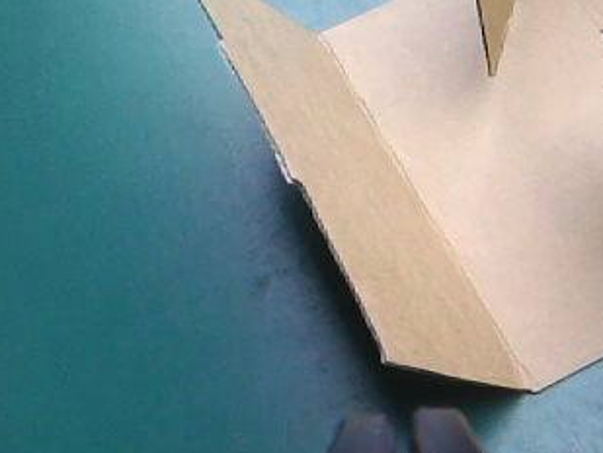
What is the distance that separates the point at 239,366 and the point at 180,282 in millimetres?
45

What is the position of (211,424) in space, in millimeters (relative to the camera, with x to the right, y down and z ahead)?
(-32, 71, 352)

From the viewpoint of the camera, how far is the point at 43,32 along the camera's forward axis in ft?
1.52

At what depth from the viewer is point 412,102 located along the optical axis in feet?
1.33

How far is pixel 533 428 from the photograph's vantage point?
329 mm

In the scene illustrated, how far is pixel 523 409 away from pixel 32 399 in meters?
0.18

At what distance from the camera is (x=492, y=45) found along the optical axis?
39.0cm

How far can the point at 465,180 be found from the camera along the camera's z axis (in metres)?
0.38

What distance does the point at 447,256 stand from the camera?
1.175ft

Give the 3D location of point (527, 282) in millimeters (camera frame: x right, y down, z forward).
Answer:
(85, 21, 355)

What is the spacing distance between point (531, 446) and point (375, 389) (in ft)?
0.19

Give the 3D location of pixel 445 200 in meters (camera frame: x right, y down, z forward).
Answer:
(0.057, -0.011, 0.379)

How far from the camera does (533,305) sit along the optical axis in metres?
0.35

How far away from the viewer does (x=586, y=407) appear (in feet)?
1.08

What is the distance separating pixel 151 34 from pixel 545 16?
17.9cm

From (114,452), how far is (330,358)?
0.08 meters

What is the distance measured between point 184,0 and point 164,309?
0.520ft

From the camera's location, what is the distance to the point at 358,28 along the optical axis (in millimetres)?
432
